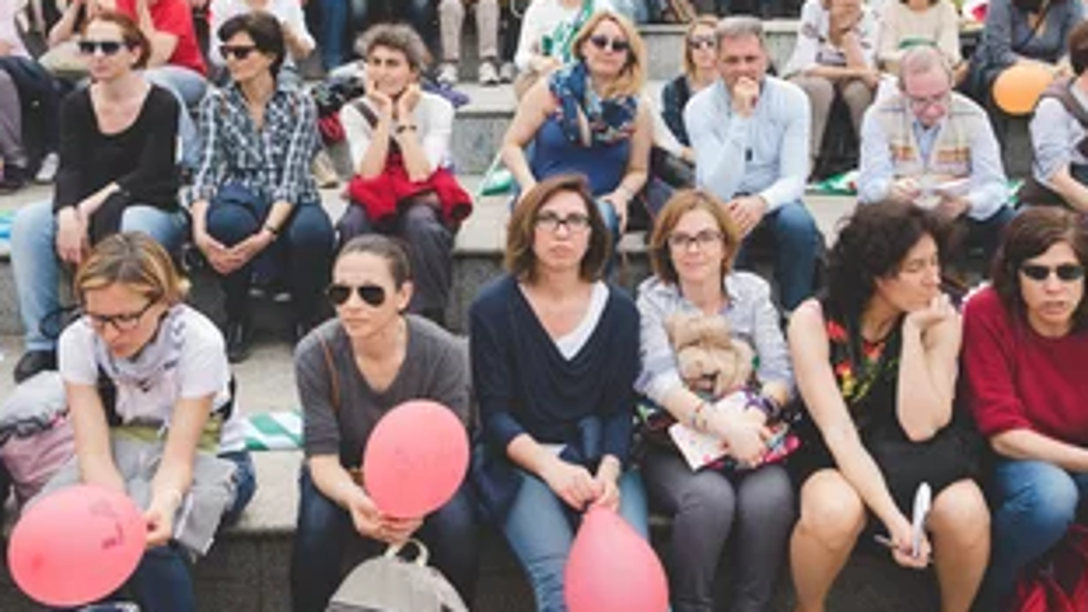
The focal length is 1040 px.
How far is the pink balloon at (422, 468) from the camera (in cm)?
281.2
